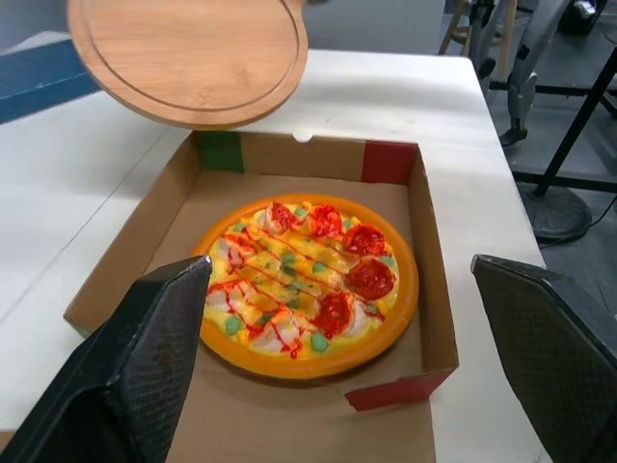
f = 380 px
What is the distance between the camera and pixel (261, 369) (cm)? The camera is 22.8cm from pixel (261, 369).
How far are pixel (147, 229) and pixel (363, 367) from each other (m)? Roughly 0.199m.
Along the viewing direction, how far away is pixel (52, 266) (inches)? Looks like 12.3in.
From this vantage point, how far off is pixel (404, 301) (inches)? Depth: 10.2in.
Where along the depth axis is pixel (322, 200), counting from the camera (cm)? Its depth is about 32.8cm.
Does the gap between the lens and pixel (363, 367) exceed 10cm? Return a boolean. True
